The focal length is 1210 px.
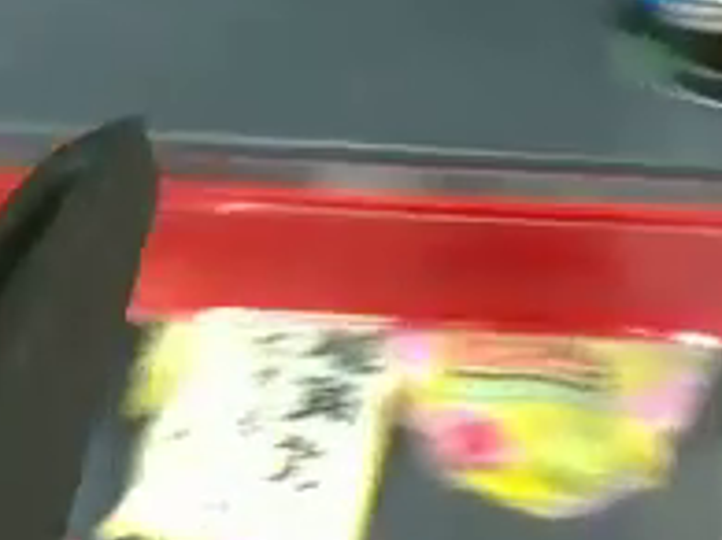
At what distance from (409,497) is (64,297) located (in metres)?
0.586

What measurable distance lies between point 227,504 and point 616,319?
407 mm

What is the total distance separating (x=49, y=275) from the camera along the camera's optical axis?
0.334 feet

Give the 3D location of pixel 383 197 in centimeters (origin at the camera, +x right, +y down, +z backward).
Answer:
(0.6, -1.7, -28.5)

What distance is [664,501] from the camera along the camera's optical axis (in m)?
0.660

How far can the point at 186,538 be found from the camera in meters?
0.663

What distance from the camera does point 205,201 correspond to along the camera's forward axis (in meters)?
0.290

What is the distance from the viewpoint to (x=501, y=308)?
0.297m

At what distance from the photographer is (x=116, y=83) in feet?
0.982

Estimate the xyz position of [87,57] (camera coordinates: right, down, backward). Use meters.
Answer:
(-0.066, -0.052, -0.305)

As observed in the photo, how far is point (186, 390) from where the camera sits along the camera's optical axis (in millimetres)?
687

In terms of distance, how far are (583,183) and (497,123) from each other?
0.98 inches

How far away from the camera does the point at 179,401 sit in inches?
27.00

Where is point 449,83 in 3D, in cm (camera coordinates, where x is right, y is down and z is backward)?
(2.2, -4.5, -29.2)

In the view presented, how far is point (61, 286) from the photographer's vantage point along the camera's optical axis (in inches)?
4.09
